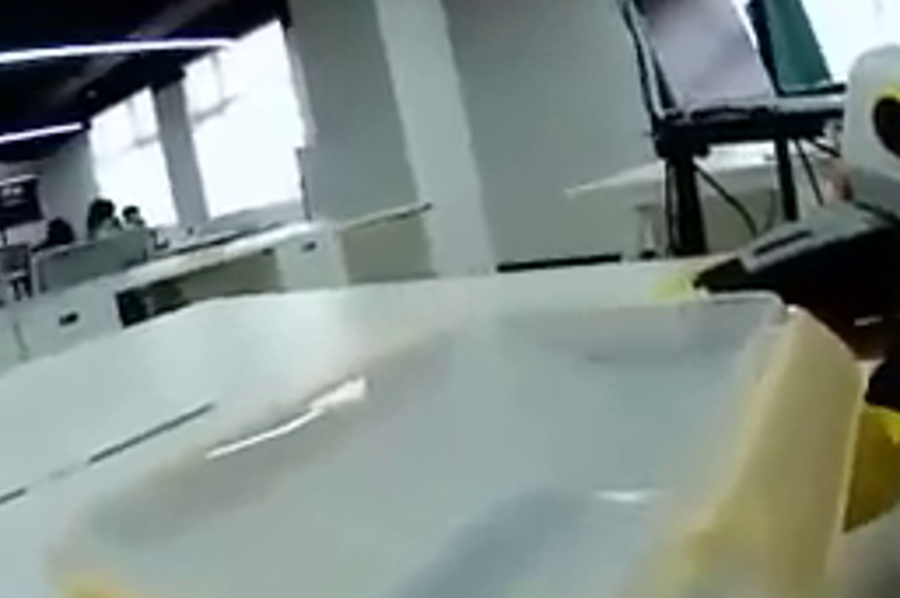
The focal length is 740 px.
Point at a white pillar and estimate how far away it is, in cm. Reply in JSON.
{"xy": [372, 54], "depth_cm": 431.6}
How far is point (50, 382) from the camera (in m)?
0.812
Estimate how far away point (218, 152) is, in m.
5.830
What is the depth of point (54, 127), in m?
5.782
